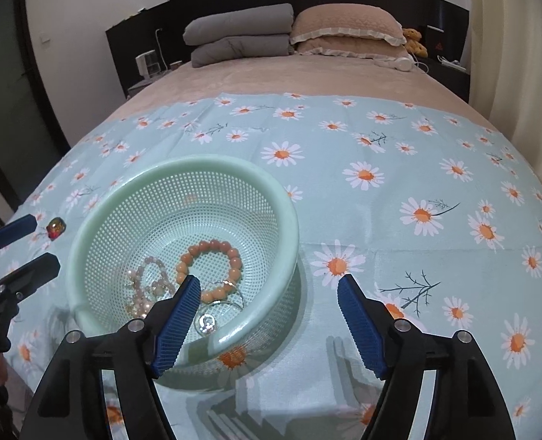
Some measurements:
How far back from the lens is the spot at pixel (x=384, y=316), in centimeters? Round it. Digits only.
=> 8
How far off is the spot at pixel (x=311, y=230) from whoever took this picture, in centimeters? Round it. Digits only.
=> 26
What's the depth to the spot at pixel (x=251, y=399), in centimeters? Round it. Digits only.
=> 15
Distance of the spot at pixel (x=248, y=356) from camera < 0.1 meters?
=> no
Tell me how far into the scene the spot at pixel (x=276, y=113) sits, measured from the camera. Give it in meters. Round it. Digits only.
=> 0.46
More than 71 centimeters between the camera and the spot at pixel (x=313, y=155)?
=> no
